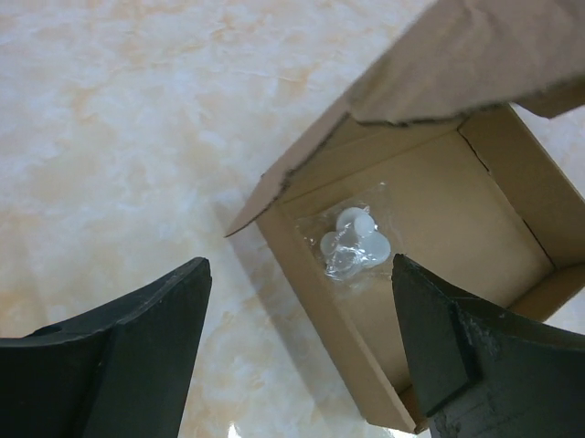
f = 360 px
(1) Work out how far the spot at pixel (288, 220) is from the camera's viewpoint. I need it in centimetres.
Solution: Estimated at 23.5 centimetres.
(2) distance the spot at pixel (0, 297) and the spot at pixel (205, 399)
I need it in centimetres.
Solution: About 15.0 centimetres.
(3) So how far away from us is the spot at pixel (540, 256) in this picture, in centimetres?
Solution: Close to 35.6 centimetres.
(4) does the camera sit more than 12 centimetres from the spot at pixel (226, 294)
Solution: yes
